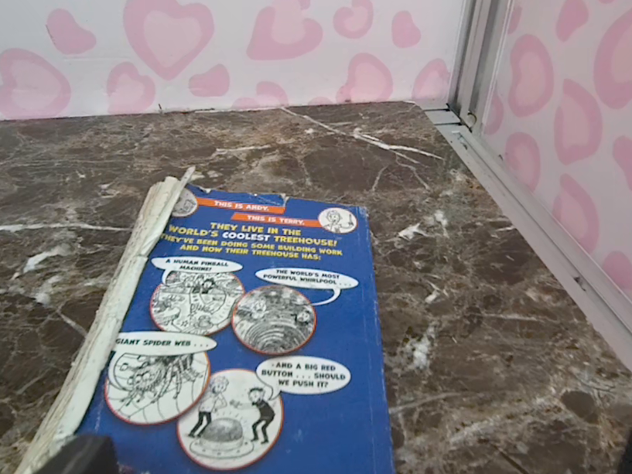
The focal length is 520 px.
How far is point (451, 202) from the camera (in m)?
0.38
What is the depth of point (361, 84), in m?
0.54
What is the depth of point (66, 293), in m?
0.28
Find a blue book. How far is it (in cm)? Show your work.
Pixel: (239, 395)
Edges: (79, 427), (385, 396)
Size in pixels = sqrt((385 - 79)**2 + (427 - 396)**2) = 308 px
Actual size ~ 11.4 cm
Distance = focal length * actual size / size in pixels = 520 * 11.4 / 308 = 19.2 cm
